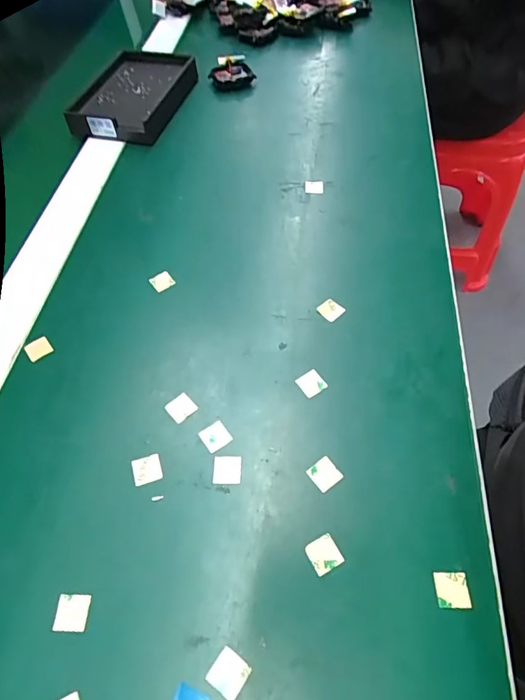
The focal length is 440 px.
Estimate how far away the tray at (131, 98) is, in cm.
45.8
